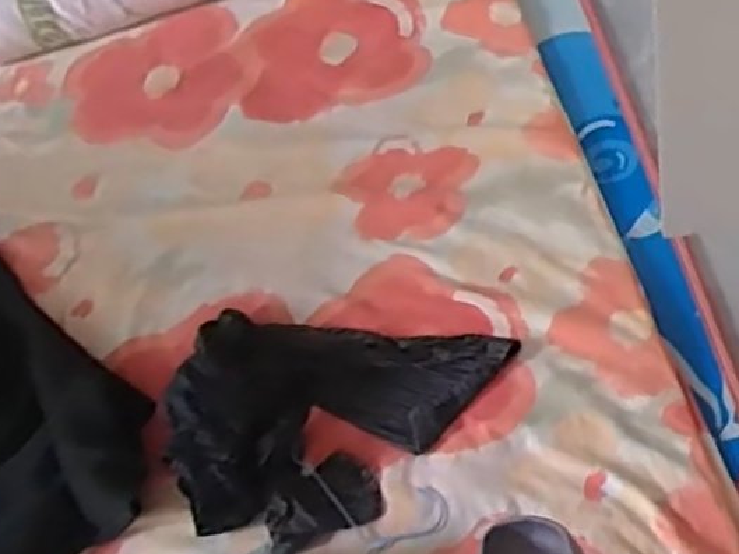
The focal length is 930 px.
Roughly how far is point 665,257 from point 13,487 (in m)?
0.911

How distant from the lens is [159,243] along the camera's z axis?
152.2 cm

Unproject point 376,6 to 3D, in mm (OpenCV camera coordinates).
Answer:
(16, -459, 1607)

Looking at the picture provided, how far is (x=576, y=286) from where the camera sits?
125.2 cm

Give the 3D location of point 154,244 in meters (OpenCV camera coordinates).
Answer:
(-0.325, -0.049, 1.523)

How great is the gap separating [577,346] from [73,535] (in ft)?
2.284

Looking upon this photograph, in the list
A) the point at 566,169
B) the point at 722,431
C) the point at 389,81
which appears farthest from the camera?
the point at 389,81

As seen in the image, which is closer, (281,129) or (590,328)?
(590,328)

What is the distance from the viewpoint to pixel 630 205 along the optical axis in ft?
4.365

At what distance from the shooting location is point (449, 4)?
1.590 metres

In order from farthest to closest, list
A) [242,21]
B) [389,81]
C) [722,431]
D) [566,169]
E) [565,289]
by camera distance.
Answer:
[242,21]
[389,81]
[566,169]
[565,289]
[722,431]

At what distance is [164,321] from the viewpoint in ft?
4.704

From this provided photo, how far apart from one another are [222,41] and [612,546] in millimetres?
1124

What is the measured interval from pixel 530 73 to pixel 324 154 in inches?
13.69

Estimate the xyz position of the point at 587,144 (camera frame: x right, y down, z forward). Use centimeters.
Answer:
(33.2, -20.3, 139.5)

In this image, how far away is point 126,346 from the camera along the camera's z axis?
141.3 cm

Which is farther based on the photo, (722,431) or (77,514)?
(77,514)

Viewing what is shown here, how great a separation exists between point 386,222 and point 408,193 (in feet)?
0.181

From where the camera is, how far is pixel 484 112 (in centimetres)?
145.4

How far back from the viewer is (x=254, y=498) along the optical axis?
119.6 cm

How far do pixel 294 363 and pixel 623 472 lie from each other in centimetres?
45.7

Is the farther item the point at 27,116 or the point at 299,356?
the point at 27,116

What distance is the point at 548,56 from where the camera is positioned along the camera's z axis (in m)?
1.500
